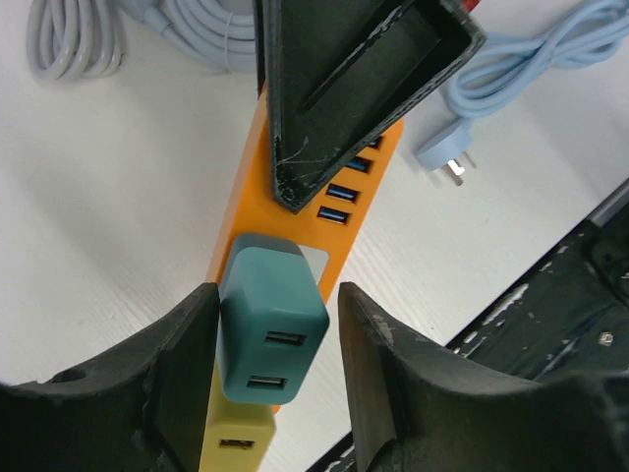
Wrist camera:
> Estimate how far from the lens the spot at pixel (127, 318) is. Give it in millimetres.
279
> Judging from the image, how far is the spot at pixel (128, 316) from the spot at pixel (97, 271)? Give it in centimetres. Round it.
4
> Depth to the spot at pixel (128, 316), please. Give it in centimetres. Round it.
28
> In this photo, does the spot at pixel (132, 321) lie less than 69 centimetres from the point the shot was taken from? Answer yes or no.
yes
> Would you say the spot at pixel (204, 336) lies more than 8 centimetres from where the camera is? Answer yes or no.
yes
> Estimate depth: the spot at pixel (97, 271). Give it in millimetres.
274
